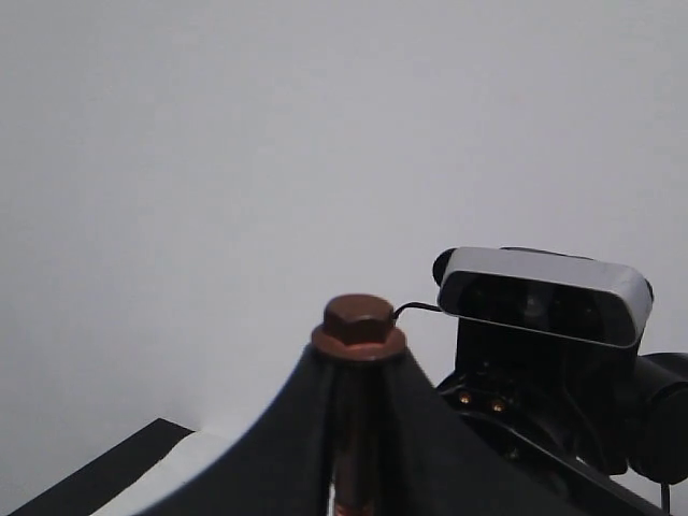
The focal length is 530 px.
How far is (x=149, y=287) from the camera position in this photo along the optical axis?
0.805 meters

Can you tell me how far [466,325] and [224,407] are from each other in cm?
67.7

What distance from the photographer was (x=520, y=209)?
0.603 metres

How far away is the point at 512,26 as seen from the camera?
1.859ft

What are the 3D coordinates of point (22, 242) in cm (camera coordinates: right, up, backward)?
(-50.6, -1.2, -84.1)

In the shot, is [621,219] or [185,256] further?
[185,256]

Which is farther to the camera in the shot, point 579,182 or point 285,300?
point 285,300

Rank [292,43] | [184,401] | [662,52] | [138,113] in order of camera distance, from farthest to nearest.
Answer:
[184,401] > [138,113] > [292,43] > [662,52]

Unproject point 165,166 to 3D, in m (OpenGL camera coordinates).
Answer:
(-0.249, 0.095, -0.738)

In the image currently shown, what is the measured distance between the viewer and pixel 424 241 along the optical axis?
2.135ft

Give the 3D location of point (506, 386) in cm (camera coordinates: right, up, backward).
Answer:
(6.6, -6.1, -21.6)

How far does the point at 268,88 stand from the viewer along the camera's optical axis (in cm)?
66.3

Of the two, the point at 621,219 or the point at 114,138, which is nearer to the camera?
the point at 621,219

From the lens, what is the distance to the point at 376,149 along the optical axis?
0.642m

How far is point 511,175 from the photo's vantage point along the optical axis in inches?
23.77

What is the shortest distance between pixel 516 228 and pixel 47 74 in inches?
26.09

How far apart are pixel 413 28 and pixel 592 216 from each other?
288 mm

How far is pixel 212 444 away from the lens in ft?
2.794

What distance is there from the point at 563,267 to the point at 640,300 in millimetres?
28

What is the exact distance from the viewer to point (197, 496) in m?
0.063

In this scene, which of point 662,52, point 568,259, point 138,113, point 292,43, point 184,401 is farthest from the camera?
point 184,401

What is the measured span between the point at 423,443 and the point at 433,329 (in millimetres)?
627

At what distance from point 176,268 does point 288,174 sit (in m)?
0.236
